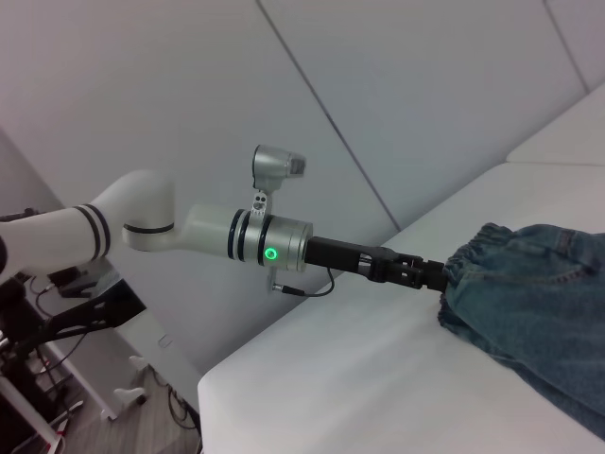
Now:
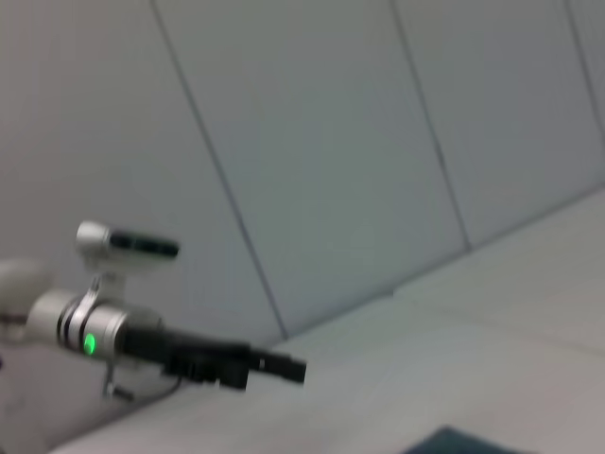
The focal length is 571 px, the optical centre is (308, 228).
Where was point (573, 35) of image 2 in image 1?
out of view
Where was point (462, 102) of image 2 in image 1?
out of view
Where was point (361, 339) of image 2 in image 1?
[480, 213]
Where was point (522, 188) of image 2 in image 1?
out of view
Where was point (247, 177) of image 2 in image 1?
[325, 73]
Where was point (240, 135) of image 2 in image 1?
[309, 30]
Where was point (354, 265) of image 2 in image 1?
[457, 140]
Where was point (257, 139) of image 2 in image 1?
[327, 29]
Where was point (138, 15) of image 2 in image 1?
out of view
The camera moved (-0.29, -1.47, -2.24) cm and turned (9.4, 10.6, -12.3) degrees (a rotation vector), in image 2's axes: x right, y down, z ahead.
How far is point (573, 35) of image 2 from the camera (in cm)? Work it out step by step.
In image 1: out of view, so can't triangulate
Depth ≈ 100.9 cm
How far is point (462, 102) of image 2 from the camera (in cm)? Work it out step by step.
In image 1: out of view, so can't triangulate
Depth ≈ 94.6 cm
